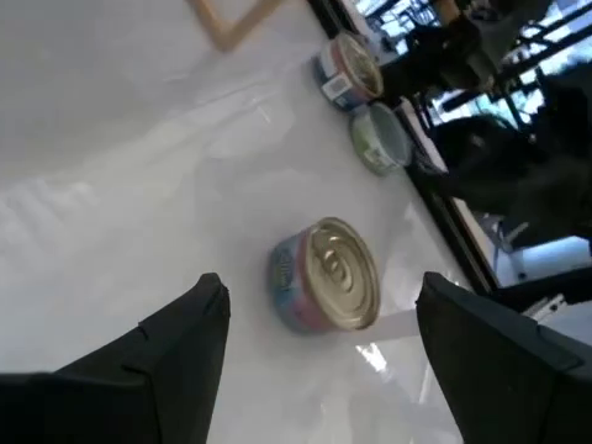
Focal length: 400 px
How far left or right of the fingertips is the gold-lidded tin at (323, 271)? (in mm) right: 16
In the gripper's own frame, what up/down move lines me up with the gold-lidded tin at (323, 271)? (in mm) down: 68
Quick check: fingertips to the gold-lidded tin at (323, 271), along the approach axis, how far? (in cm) 15.2
